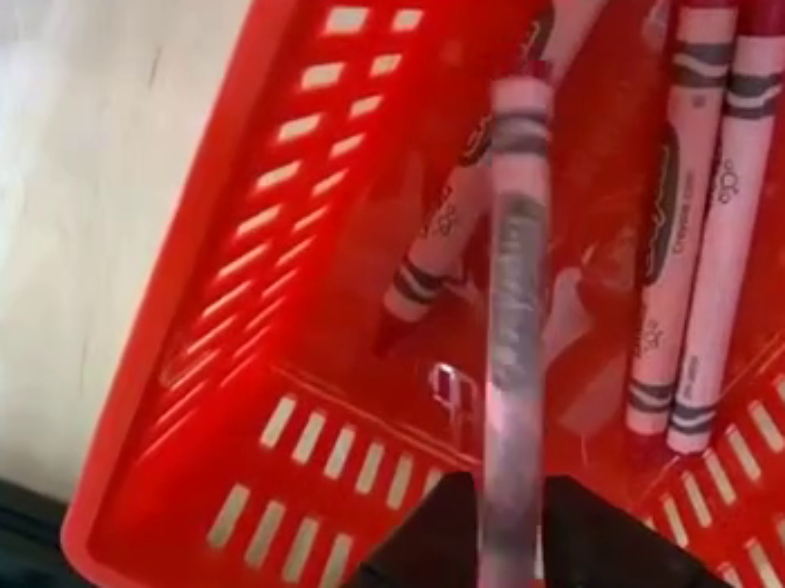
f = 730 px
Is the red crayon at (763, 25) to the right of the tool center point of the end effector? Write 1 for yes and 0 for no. 1
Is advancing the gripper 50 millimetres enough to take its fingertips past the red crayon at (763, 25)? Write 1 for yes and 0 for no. 1
